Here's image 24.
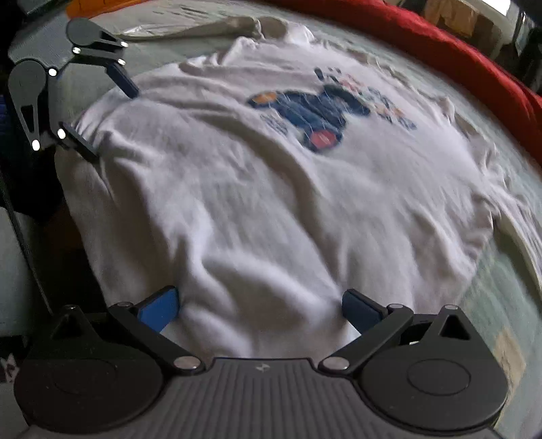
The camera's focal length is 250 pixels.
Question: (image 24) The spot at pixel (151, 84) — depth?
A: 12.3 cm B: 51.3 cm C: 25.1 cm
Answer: C

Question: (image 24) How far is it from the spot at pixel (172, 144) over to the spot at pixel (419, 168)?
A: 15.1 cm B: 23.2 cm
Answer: B

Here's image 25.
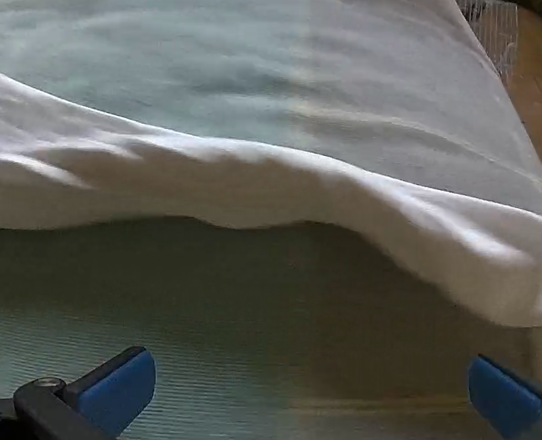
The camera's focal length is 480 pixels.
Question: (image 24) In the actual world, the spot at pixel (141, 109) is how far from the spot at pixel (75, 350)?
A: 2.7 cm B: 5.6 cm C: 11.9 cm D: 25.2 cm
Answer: D

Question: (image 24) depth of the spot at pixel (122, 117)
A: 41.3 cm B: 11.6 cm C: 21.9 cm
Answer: C

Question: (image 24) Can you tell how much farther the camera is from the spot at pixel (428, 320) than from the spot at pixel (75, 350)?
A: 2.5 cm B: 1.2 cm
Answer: A

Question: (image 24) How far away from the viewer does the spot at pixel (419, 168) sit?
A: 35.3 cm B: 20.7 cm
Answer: B

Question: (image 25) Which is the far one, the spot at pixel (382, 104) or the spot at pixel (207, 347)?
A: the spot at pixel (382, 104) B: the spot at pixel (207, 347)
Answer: A

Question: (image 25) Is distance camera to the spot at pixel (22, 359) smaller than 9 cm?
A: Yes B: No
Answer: B

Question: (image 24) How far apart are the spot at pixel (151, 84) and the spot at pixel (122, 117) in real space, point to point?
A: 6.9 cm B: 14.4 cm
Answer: A

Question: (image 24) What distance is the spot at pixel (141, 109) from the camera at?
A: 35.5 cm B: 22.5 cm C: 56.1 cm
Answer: B

